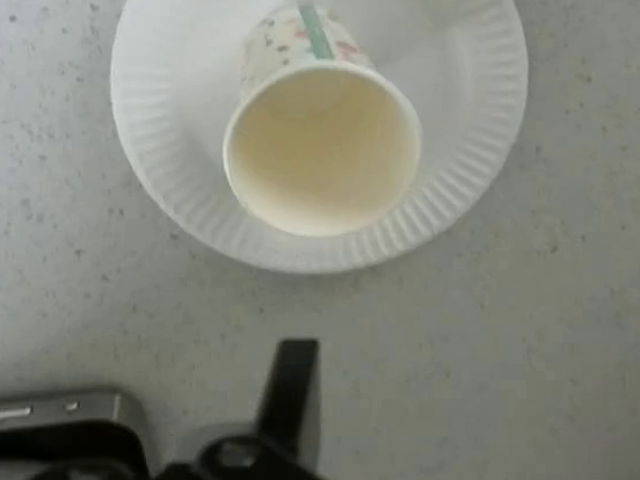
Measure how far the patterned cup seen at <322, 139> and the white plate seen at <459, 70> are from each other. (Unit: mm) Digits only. 92
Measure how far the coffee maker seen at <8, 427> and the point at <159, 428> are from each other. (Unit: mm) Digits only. 102
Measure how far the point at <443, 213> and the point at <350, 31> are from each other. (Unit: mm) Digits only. 126
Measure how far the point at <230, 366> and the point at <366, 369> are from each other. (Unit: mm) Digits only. 97
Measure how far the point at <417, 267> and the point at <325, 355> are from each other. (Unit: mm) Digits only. 95
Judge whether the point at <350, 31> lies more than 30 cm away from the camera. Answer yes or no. Yes.
